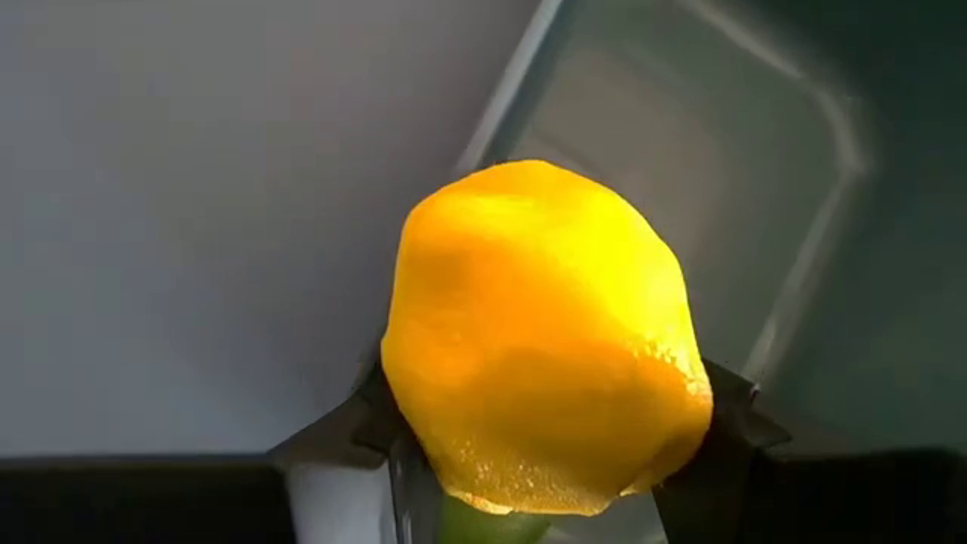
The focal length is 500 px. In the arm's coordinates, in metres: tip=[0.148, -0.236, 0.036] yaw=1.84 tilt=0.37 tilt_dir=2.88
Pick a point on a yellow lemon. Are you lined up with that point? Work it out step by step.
Yellow lemon: at (546, 340)
Going straight down, the gripper lands at: (530, 355)
Error right in the picture ≈ -0.009 m, ignoring height (the point only appears right of the landing spot because of the viewpoint)
Error up in the picture ≈ 0.011 m
Picture right, in the arm's axes = (cos(yaw), sin(yaw)) = (cos(1.84), sin(1.84)) = (-0.266, 0.964)
Picture up, in the arm's axes = (-sin(yaw), cos(yaw)) = (-0.964, -0.266)
Move = error right × picture right + error up × picture up = -0.009 × (-0.266, 0.964) + 0.011 × (-0.964, -0.266) = (-0.008, -0.012) m
Goal = tip + move = (0.148, -0.236) + (-0.008, -0.012) = (0.140, -0.248) m
Distance to move = √((-0.008)² + (-0.012)²) = 0.014 m
Lined up (within 0.02 m)? 0.014 < 0.02, so yes
